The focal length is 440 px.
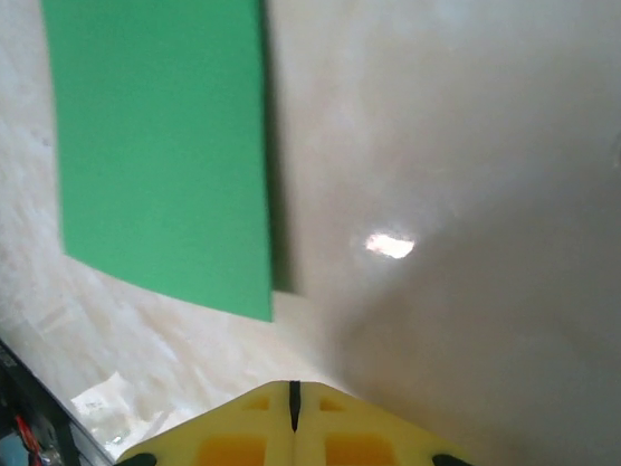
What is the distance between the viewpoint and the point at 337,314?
0.306 ft

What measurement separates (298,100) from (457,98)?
0.098 feet

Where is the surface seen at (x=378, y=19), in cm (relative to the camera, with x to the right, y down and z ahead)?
(1.0, -3.3, 6.8)

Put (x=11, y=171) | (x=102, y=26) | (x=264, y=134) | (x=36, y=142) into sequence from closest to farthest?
1. (x=264, y=134)
2. (x=102, y=26)
3. (x=36, y=142)
4. (x=11, y=171)

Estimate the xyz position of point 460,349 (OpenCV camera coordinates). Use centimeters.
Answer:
(2.6, 2.0, 7.7)

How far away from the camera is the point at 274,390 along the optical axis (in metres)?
0.084

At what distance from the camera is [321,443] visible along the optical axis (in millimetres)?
68

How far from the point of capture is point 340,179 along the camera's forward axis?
8.2 centimetres

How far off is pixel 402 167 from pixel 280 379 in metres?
0.067

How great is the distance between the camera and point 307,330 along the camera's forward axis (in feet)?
0.331

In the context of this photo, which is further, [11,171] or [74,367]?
[74,367]

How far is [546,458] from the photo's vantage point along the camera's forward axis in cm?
7.3

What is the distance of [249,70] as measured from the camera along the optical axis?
0.278 ft

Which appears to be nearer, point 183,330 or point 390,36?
point 390,36

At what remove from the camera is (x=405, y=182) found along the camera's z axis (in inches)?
2.91

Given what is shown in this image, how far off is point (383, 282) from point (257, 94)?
43 millimetres

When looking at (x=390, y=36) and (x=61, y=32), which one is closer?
(x=390, y=36)

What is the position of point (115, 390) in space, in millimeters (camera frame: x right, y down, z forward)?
(-91, 73, 199)

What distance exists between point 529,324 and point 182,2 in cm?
9.0

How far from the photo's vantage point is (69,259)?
18.4 cm

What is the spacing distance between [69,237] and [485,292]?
0.514 feet

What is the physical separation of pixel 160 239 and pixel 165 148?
1.08 inches

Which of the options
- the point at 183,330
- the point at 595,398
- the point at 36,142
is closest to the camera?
the point at 595,398
